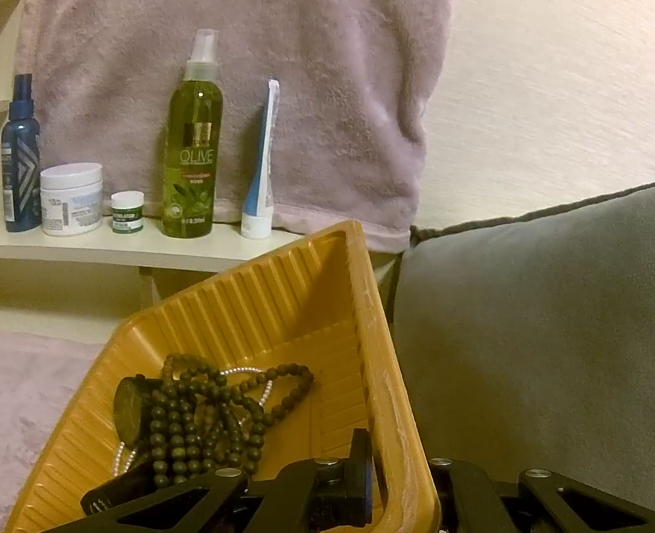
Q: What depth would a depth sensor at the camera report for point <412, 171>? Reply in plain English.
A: The photo places point <412, 171> at a depth of 39.6 cm.
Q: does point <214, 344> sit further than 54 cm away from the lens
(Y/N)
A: N
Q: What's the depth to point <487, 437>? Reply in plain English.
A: From the lens, point <487, 437> is about 21.8 cm away.
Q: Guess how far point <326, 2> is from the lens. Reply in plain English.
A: From the lens, point <326, 2> is about 33.5 cm away.
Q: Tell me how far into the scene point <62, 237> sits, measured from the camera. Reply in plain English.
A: Seen from the camera, point <62, 237> lies at a depth of 35.0 cm.
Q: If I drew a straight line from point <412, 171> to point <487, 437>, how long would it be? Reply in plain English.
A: distance from point <412, 171> to point <487, 437> is roughly 25.2 cm
